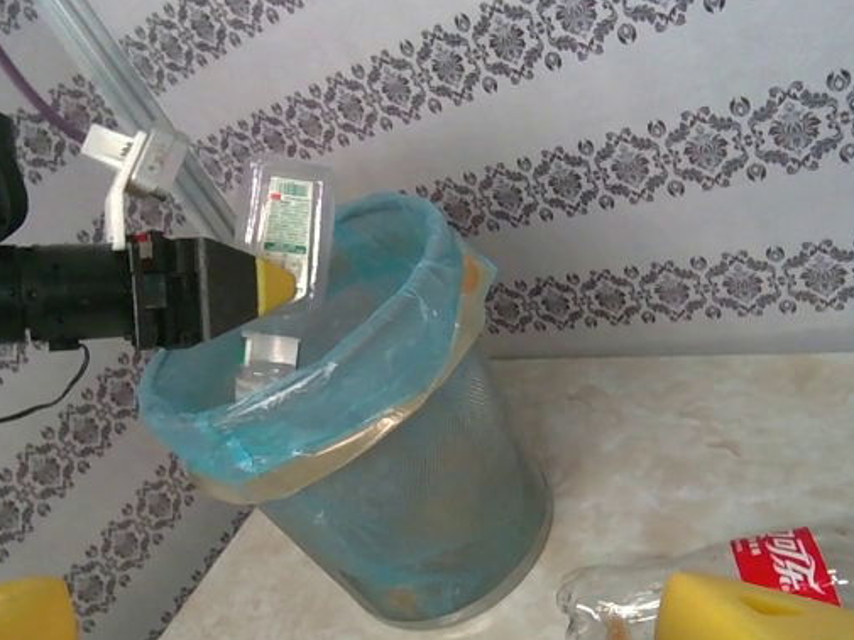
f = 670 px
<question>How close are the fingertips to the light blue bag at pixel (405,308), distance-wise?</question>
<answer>321 millimeters.</answer>
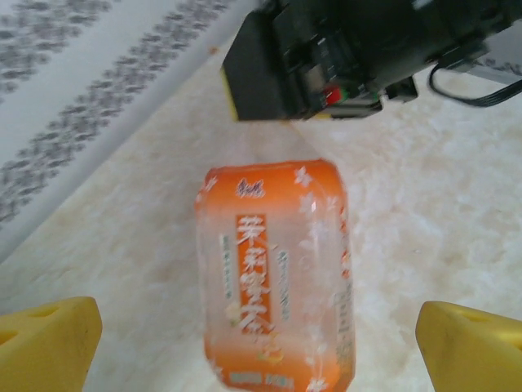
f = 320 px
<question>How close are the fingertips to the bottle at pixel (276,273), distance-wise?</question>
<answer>90 millimeters.</answer>
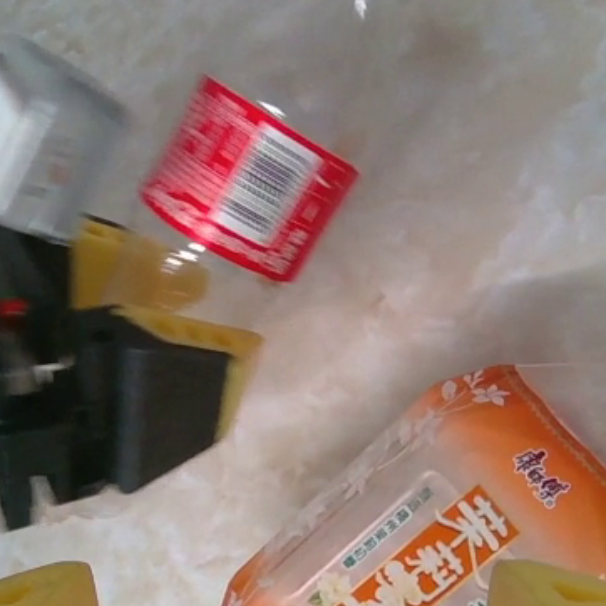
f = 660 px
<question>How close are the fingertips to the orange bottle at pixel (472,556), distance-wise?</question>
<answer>117 millimeters.</answer>
